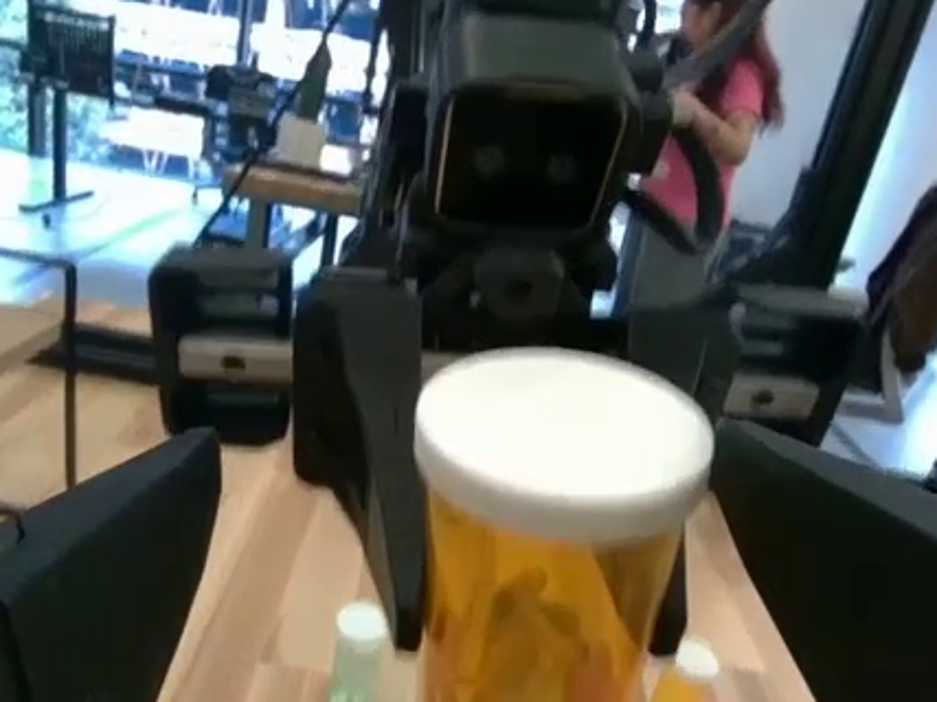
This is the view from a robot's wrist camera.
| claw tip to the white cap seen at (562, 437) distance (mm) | 15 |
